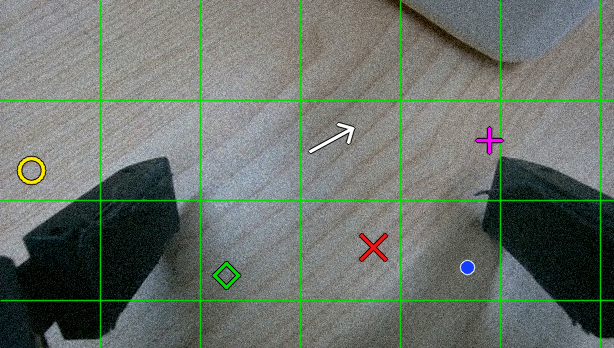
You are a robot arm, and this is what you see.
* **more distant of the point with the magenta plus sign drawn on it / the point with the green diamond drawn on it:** the point with the magenta plus sign drawn on it
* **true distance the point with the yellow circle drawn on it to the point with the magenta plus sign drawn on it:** 17.7 cm
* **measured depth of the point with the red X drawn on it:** 10.8 cm
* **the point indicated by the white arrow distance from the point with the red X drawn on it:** 4.7 cm
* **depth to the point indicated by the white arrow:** 12.6 cm
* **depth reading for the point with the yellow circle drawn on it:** 11.5 cm
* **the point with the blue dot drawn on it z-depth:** 10.6 cm
